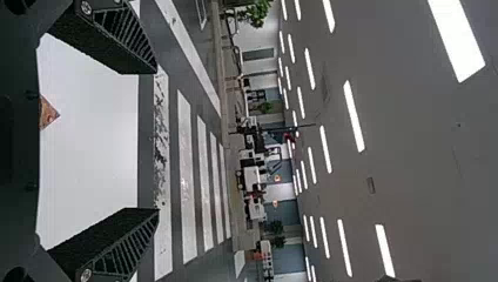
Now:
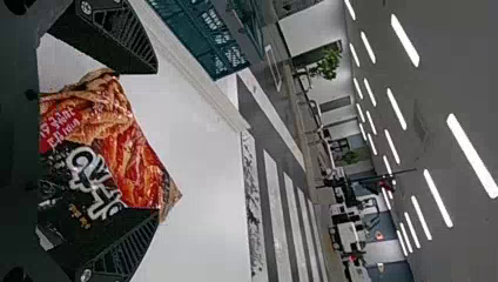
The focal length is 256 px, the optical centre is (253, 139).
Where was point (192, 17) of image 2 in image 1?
out of view
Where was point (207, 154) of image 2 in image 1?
[94, 84]
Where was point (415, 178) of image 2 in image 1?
[313, 132]
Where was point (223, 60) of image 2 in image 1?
out of view
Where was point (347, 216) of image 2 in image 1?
[253, 161]
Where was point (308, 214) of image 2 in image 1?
[218, 157]
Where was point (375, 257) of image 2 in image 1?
[271, 196]
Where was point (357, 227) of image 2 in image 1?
[261, 171]
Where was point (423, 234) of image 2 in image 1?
[311, 179]
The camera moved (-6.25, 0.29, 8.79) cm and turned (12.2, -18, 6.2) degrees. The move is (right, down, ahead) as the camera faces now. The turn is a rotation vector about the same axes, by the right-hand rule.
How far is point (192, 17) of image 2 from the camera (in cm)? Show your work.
Same point in image 1: out of view, so can't triangulate
Depth ≈ 52.2 cm
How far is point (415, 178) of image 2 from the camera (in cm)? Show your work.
Same point in image 1: (313, 132)
Lens distortion: small
Corrected for the turn = (313, 132) rotated by (-12.2, 18, -6.2) degrees = (412, 178)
Parallax in x = 412 - 415 = -3 px, too small to triangulate
Depth ≈ 678.6 cm
